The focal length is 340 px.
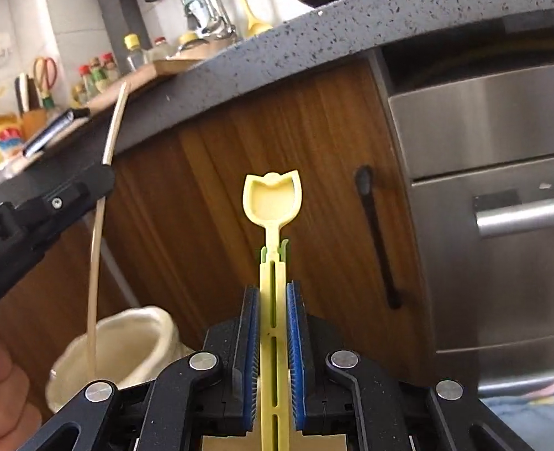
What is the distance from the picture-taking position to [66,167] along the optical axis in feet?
1.420

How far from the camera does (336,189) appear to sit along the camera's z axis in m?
0.314

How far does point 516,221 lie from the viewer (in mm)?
214

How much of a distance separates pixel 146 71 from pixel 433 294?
0.353 meters

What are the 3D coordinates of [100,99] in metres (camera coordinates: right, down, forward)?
(-0.180, -0.126, 0.296)

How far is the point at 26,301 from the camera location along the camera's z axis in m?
0.388

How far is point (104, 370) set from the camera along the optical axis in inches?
6.79

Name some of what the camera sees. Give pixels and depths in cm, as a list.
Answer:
- yellow plastic spoon (273, 200): 13.3 cm

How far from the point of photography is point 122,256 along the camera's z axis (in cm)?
51.2

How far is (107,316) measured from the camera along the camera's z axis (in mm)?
511

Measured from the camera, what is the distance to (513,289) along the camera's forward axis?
27.9 centimetres

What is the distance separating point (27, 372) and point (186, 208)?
350mm

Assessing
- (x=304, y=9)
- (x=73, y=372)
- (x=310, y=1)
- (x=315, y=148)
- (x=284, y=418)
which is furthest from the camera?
(x=304, y=9)

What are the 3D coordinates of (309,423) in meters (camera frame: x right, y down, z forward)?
(0.007, 0.045, 0.068)

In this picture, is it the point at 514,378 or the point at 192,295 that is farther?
the point at 192,295

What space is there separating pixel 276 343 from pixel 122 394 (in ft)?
0.191

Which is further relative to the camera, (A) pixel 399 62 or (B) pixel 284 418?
(A) pixel 399 62

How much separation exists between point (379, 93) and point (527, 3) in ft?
0.485
